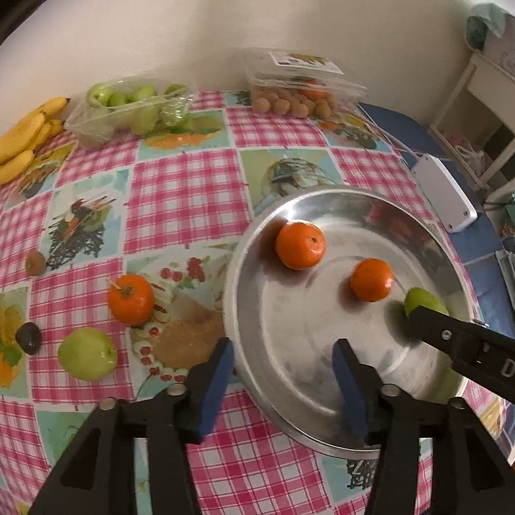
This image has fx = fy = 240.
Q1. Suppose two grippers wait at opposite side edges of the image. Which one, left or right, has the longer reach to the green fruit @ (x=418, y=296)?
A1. left

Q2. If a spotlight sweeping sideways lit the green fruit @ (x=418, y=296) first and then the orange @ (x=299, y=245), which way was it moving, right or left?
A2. left

